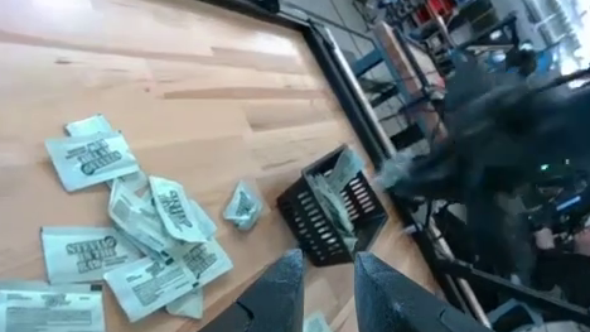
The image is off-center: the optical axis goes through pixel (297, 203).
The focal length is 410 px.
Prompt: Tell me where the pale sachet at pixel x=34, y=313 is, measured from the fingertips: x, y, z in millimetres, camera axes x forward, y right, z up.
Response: (105, -149, -40)

